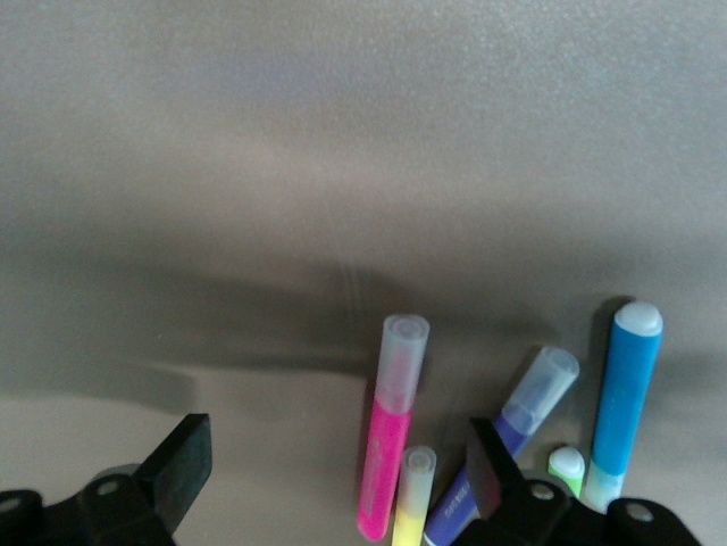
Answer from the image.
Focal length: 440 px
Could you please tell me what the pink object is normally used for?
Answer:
Drawing, writing or colouring
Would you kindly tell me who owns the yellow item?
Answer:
Sorry, the photo can't tell me.
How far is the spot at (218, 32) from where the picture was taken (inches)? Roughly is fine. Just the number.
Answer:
4
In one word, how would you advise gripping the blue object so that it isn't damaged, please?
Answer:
Gently
